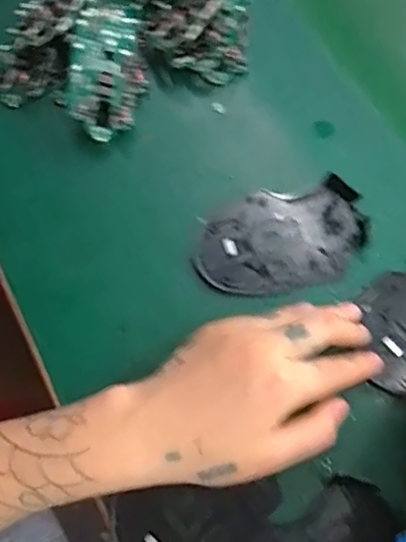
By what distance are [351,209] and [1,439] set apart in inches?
10.46

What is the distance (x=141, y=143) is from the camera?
44.0cm

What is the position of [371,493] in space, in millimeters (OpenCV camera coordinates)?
(95, 125, 338)

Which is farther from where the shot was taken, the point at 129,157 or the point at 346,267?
the point at 129,157

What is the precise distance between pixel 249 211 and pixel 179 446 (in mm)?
172

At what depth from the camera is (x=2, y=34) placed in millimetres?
466

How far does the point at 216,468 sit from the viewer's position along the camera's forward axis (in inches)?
12.42

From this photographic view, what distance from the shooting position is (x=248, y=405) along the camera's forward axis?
315 mm

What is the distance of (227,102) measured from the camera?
1.455ft

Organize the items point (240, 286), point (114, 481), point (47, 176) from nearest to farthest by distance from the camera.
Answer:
point (114, 481) → point (240, 286) → point (47, 176)

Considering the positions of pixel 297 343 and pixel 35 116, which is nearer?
pixel 297 343

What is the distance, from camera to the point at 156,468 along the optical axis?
31.4 cm

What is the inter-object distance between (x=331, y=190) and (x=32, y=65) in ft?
0.830

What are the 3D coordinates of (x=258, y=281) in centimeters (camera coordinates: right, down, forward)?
(3.7, 0.7, 39.4)

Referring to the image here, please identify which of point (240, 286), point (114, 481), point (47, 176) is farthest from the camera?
point (47, 176)

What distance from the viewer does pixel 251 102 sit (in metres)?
0.444

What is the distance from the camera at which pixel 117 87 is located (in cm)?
42.2

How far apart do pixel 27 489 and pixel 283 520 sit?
14.6 cm

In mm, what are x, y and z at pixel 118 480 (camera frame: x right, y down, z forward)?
(-45, 111, 316)

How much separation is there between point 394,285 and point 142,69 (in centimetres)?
24.7

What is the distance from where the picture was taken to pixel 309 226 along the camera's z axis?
1.327ft

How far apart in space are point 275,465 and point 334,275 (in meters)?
0.134

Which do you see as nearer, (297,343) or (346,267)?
(297,343)
